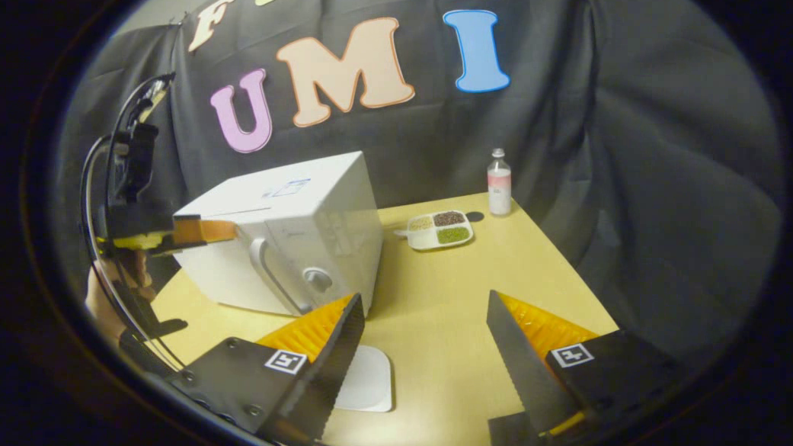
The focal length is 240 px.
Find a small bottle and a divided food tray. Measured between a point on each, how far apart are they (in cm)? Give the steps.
Small bottle: pixel (500, 172), depth ≈ 57.2 cm
Divided food tray: pixel (439, 229), depth ≈ 61.0 cm
Gap across the image ≈ 21.9 cm
Depth gap = 61.0 - 57.2 = 3.8 cm
Straight-line distance = √(gap across the image² + depth gap²) = √(21.9² + 3.8²) = 22.2 cm
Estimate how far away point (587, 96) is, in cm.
59.7
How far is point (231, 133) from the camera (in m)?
0.641
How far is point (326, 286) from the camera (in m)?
0.324
